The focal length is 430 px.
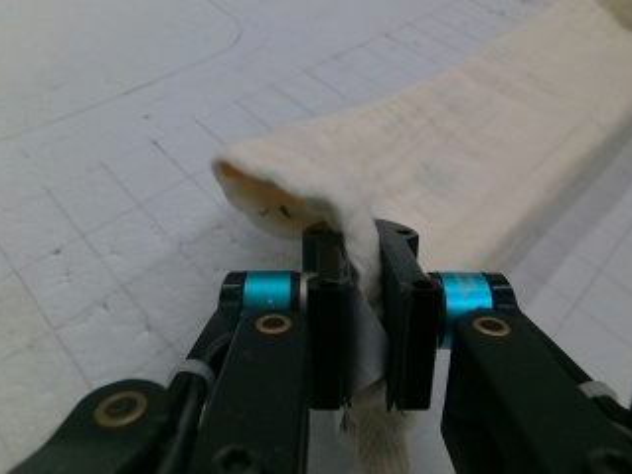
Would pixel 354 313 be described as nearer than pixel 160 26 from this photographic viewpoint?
Yes

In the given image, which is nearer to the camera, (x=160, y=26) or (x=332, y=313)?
(x=332, y=313)

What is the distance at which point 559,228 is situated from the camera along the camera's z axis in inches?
6.04

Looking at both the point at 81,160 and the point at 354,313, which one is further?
the point at 81,160

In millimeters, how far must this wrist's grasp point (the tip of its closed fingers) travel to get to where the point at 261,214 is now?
30

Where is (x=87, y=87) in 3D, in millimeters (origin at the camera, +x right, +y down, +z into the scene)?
(-94, -62, 176)

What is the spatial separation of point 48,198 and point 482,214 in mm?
141

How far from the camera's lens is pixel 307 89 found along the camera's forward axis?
18.9cm

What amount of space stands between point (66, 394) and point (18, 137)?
102 mm

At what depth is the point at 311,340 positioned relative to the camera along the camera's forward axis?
0.07 m

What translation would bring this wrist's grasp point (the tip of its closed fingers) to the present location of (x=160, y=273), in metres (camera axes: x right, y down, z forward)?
(-0.055, 0.003, 0.013)

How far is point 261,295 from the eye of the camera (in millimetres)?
82

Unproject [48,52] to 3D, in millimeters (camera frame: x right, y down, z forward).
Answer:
(-119, -82, 188)

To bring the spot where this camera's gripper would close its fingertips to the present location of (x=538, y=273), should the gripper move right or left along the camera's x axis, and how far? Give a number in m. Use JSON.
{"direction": "right", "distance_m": 0.063}

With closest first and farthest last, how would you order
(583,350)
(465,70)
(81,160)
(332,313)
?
(332,313), (583,350), (81,160), (465,70)

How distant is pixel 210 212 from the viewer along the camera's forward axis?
142 mm

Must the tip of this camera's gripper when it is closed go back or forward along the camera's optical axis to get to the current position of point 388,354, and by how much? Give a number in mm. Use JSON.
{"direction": "back", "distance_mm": 29}

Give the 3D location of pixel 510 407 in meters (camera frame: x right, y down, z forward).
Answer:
(0.025, 0.022, 0.055)

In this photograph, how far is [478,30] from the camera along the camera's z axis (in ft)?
0.79

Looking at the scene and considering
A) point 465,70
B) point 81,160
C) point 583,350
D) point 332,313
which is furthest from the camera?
point 465,70

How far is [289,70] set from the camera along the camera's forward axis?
0.20 meters

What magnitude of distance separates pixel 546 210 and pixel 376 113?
0.07m

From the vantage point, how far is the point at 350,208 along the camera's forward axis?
97 mm

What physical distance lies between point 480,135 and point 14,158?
0.562 ft

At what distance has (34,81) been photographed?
0.573ft

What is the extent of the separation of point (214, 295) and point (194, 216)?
0.101 feet

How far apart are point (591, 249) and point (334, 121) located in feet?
0.33
